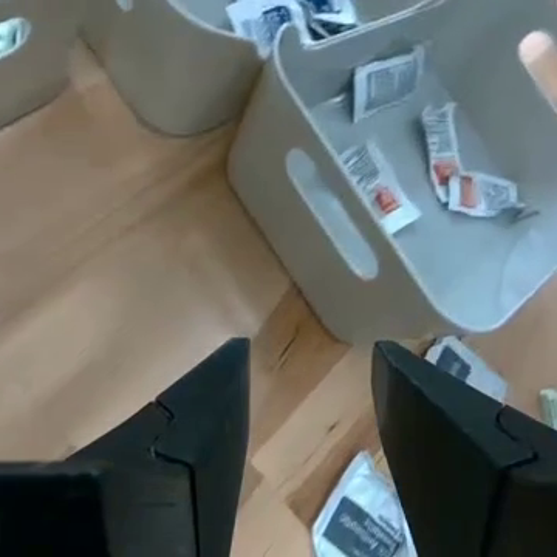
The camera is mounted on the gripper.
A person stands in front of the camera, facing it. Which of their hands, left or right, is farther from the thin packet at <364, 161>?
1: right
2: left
1: right
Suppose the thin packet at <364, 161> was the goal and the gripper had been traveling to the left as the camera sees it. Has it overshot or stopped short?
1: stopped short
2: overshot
2: overshot
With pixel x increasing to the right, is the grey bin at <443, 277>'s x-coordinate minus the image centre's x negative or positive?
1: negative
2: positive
2: positive
